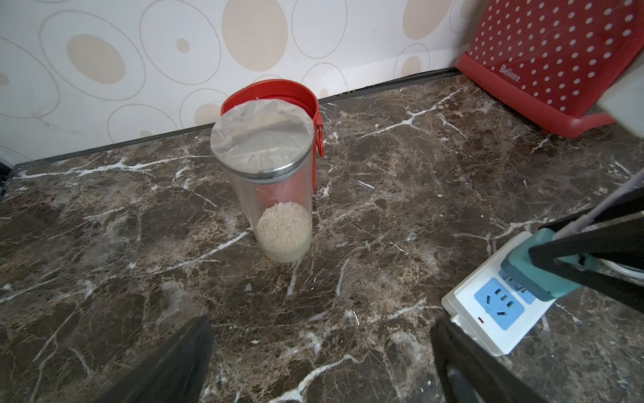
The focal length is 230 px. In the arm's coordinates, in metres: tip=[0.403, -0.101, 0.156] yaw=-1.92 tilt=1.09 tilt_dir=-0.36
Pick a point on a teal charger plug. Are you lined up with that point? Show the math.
Teal charger plug: pixel (537, 275)
Spot straight below the gripper: (317, 354)
Gap right in the image ≈ 0.185 m
Gap up in the image ≈ 0.048 m
Image right, in the arm's axes = (cos(yaw), sin(yaw)) = (cos(-1.92), sin(-1.92)) = (-0.342, -0.940)
Image up, in the arm's axes = (-sin(yaw), cos(yaw)) = (0.940, -0.342)
Move = gap right × image right + gap up × image up = 0.185 × (-0.342, -0.940) + 0.048 × (0.940, -0.342) = (-0.018, -0.190) m
New position = tip + move = (0.403, -0.101) + (-0.018, -0.190) = (0.385, -0.291) m
Distance to move = √((-0.018)² + (-0.190)²) = 0.191 m
Lined up (within 0.02 m)? 0.191 ≥ 0.02, so no
